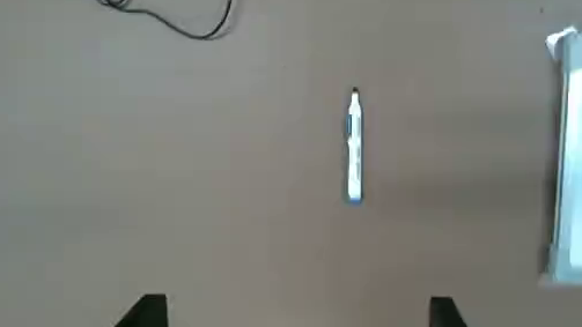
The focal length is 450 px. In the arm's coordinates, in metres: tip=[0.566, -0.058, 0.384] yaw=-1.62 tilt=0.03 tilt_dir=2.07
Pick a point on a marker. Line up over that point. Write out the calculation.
Marker: at (352, 151)
Going straight down, the gripper lands at: (332, 153)
Error right in the image ≈ 0.024 m
Error up in the image ≈ 0.002 m
Image right, in the arm's axes = (cos(yaw), sin(yaw)) = (cos(-1.62), sin(-1.62)) = (-0.049, -0.999)
Image up, in the arm's axes = (-sin(yaw), cos(yaw)) = (0.999, -0.049)
Move = error right · image right + error up · image up = 0.024 · (-0.049, -0.999) + 0.002 · (0.999, -0.049) = (0.001, -0.024) m
Goal = tip + move = (0.566, -0.058) + (0.001, -0.024) = (0.567, -0.082) m
Distance to move = √(0.001² + (-0.024)²) = 0.024 m
Already lined up (within 0.02 m)? 0.024 ≥ 0.02, so no
